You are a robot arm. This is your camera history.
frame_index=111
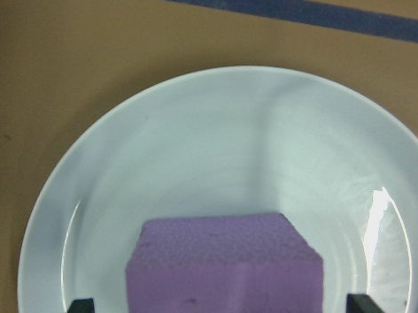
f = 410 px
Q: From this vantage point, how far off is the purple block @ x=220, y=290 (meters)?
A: 0.144 meters
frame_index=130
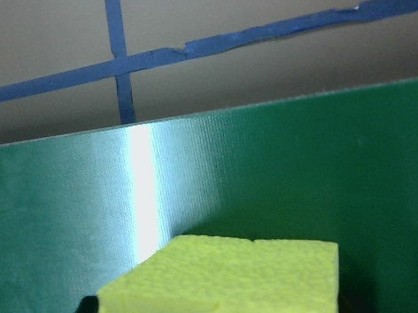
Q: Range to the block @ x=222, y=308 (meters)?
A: 0.108 meters
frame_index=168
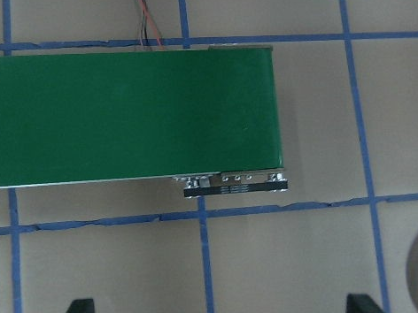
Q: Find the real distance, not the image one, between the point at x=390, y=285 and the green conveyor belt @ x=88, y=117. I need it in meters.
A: 0.454 meters
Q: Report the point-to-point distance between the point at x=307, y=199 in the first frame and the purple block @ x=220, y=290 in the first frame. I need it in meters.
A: 0.073 meters
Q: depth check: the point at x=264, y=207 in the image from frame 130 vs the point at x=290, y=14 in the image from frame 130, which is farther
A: the point at x=290, y=14 in the image from frame 130
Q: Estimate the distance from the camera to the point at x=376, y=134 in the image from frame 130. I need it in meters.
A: 0.137 meters
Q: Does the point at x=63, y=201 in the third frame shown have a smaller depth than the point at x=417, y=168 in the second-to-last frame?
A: nope
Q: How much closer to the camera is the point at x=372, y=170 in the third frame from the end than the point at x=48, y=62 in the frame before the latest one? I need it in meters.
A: 0.054 meters
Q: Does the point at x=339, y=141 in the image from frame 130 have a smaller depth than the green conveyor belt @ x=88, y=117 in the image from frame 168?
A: yep
